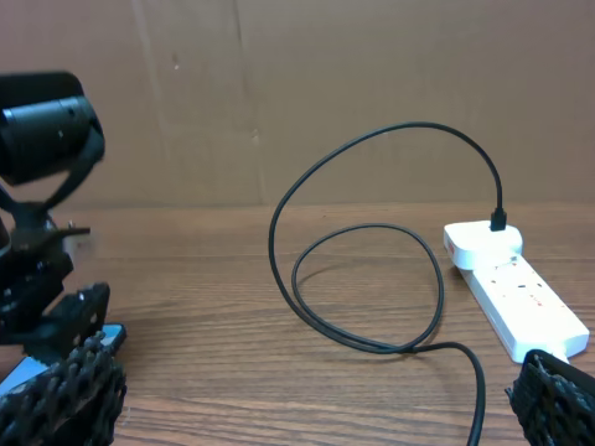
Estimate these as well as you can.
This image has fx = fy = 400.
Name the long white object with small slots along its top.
A power strip
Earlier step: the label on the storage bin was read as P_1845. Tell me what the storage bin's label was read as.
The storage bin's label was read as P_1845.
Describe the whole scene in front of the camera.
A wooden tabletop stands against a plain brownish board. A black cable loops across the table, with one end plugged into a white power strip on the right. Dark mechanical parts, probably a robot arm or gripper, show at the left, and black textured gripper fingers show at the bottom corners.
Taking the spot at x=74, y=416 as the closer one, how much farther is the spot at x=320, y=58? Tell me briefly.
Close to 46.6 cm.
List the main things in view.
Black cable, white power strip, wooden table, brownish board, dark mechanical parts, gripper fingers
